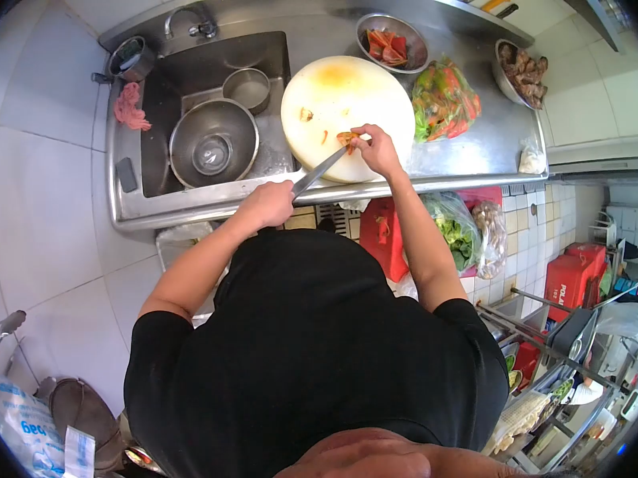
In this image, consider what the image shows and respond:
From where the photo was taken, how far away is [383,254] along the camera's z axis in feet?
3.50

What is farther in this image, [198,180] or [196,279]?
[198,180]

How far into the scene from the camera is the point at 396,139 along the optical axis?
605mm

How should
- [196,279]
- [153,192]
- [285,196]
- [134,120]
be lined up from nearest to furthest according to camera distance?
[196,279] < [285,196] < [134,120] < [153,192]

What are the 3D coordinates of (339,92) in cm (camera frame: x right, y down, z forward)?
(5.7, -38.6, 56.6)

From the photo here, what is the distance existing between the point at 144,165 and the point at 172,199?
28.8cm

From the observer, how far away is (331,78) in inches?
21.91

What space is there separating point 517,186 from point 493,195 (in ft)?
4.03

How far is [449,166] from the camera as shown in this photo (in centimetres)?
71.3

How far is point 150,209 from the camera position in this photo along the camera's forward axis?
0.62 m

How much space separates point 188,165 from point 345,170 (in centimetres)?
66.4

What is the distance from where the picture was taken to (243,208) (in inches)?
16.04

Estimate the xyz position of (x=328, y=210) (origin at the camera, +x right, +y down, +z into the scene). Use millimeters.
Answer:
(56, -179, 1525)

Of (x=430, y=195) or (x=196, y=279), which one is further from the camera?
(x=430, y=195)

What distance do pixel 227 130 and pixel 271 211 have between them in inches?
27.83

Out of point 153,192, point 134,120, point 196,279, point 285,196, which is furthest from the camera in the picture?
point 153,192

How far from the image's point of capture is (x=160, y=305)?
30.8 cm

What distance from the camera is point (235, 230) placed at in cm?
39.1

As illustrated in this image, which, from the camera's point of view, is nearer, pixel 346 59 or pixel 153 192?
pixel 346 59

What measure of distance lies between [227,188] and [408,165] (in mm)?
532

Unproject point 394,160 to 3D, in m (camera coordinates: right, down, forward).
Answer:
(0.164, -0.167, 0.494)

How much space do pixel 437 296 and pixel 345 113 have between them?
0.49 metres

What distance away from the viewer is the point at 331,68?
55.2 centimetres
